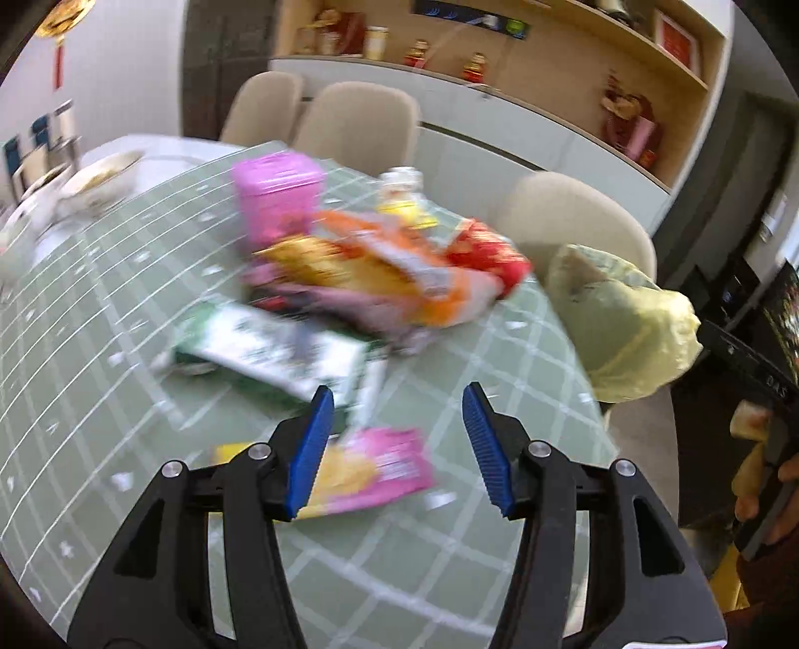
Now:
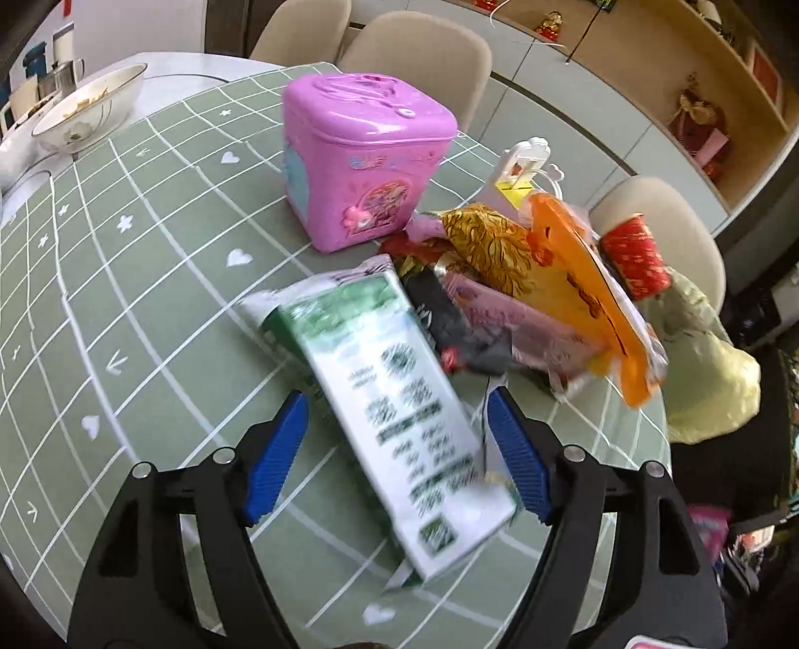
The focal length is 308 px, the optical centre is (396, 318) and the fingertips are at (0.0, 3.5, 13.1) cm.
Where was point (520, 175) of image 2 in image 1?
[400, 197]
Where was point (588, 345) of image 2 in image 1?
[398, 304]
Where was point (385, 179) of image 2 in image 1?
[279, 214]
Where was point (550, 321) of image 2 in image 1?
[357, 296]
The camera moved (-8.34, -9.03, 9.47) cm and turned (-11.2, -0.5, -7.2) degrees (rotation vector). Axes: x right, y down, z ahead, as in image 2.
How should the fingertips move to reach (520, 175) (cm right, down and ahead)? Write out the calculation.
In image 1: (400, 197)
Lens distortion: too large to triangulate
Estimated depth ≈ 22.5 cm
Right of the camera ≈ 10.5 cm
Down from the camera ≈ -12.1 cm
From the fingertips = (right, down, depth) - fingertips = (10.5, -12.1, 22.5) - (0.0, 3.5, 13.1) = (10.5, -15.6, 9.4) cm
Between the fingers? no
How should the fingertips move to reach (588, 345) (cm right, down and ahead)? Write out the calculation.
In image 1: (398, 304)
Lens distortion: too large to triangulate
Estimated depth ≈ 15.7 cm
Right of the camera ≈ 11.5 cm
Down from the camera ≈ 1.6 cm
From the fingertips = (right, down, depth) - fingertips = (11.5, 1.6, 15.7) - (0.0, 3.5, 13.1) = (11.5, -1.9, 2.6) cm
Between the fingers? no
